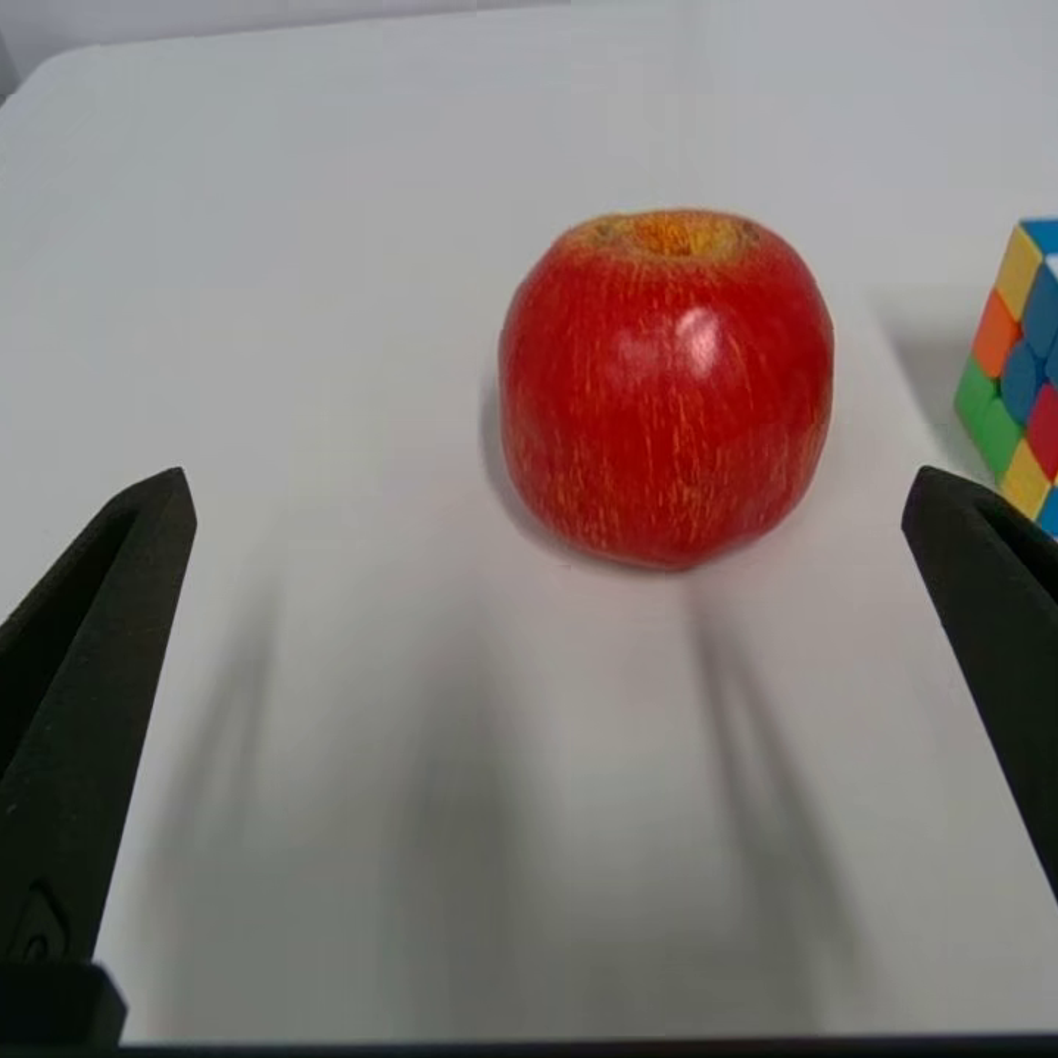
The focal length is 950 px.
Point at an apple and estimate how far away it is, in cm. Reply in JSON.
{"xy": [662, 350], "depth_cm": 18.9}
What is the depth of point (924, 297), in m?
0.303
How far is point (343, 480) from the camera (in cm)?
26.2
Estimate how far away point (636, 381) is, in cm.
19.0
